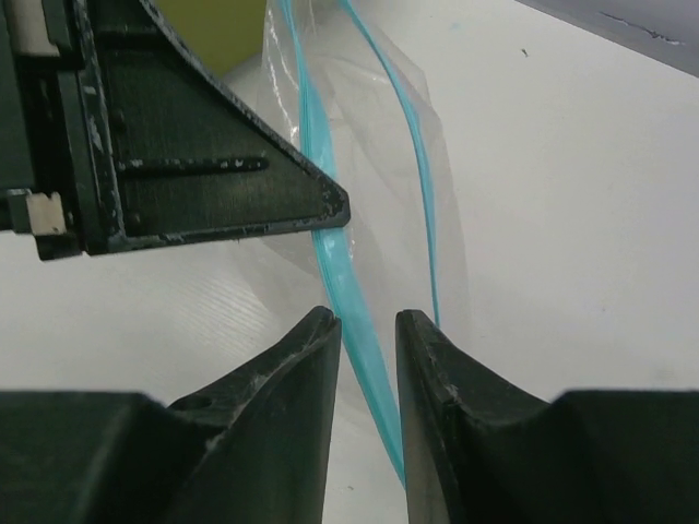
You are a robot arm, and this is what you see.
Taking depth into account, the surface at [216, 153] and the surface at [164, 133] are 1.7 cm apart.
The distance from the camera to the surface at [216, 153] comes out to 15.7 cm.
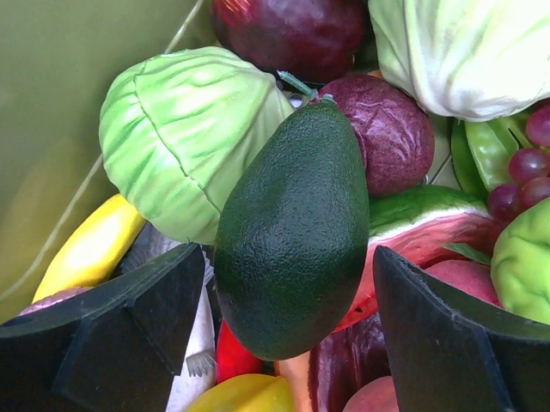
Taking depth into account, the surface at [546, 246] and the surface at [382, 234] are 6.4 cm apart.
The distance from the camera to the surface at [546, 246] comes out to 12.6 cm.
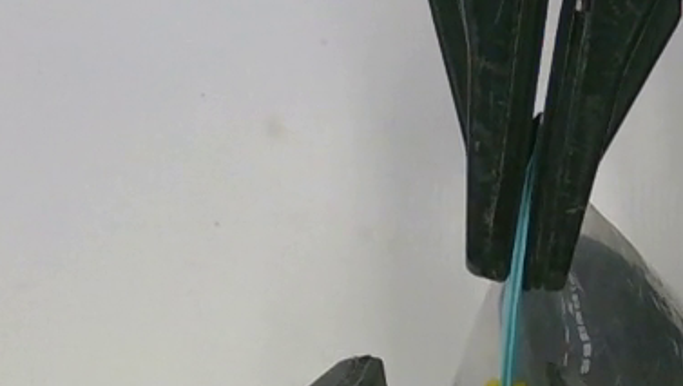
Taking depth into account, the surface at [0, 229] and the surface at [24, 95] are 10.8 cm apart.
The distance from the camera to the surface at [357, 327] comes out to 44.3 cm.
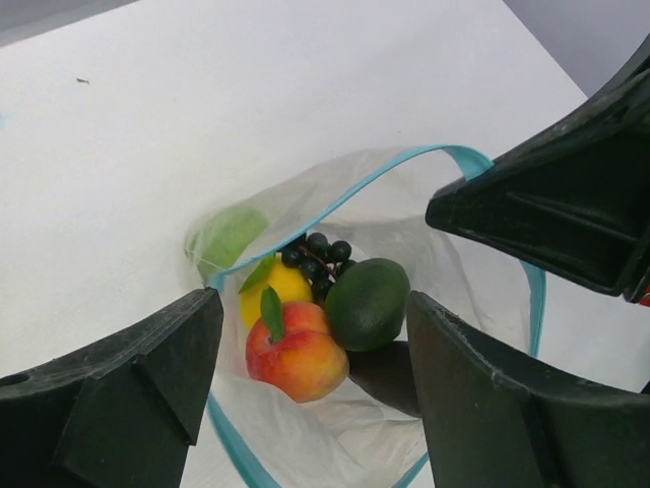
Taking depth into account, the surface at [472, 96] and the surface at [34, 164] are 50.9 cm apart.
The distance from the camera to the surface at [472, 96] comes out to 57.4 cm.
